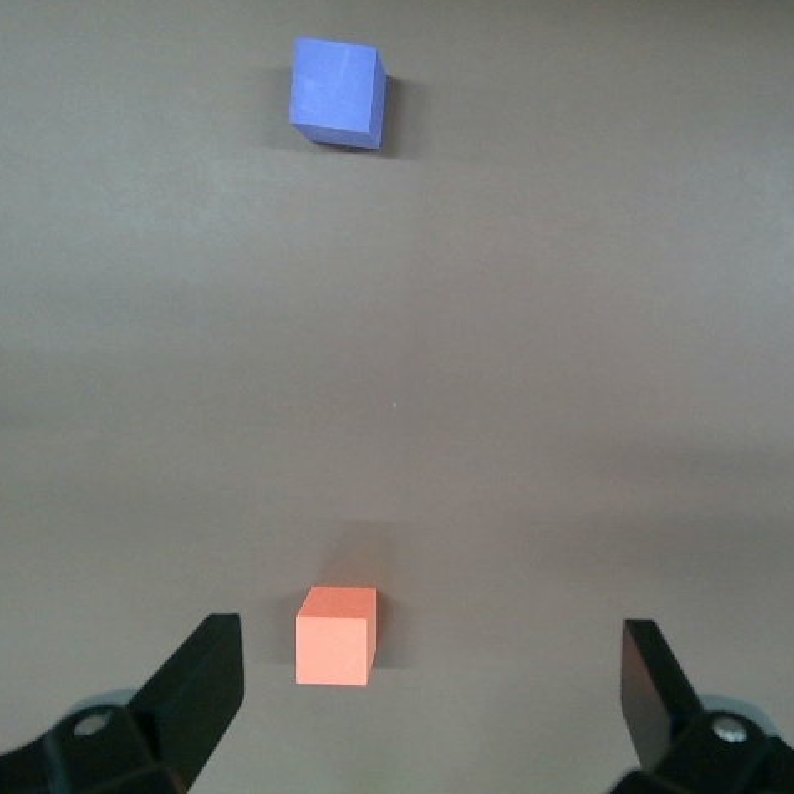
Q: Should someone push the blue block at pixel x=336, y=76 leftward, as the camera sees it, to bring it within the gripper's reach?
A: no
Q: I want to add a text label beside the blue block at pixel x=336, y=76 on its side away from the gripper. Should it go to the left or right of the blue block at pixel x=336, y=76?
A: left
